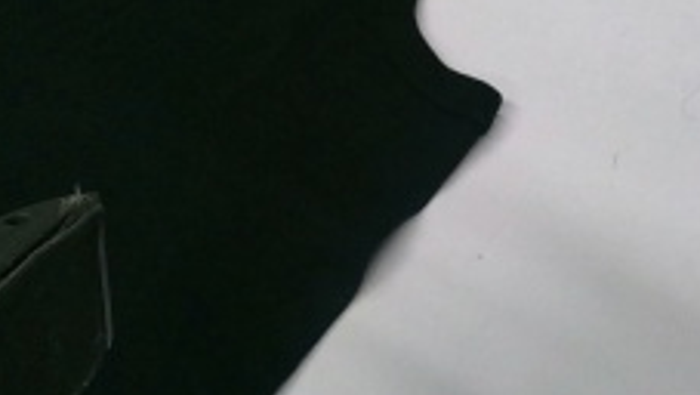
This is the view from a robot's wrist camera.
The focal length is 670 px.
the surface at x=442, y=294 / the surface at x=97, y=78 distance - 7 inches
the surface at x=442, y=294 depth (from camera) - 9 inches
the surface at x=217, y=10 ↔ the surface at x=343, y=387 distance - 8 inches
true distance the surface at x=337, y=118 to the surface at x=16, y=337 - 8 inches
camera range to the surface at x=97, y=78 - 12 inches
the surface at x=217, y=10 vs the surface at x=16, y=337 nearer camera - the surface at x=16, y=337
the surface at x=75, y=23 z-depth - 13 inches
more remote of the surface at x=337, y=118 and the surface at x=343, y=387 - the surface at x=337, y=118
